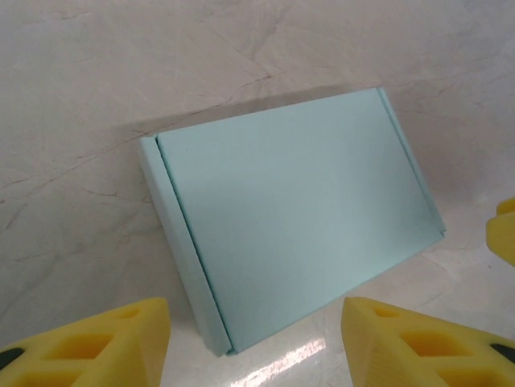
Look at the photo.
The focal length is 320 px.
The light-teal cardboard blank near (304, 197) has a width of 10 centimeters.
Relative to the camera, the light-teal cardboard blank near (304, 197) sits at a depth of 16 centimeters.
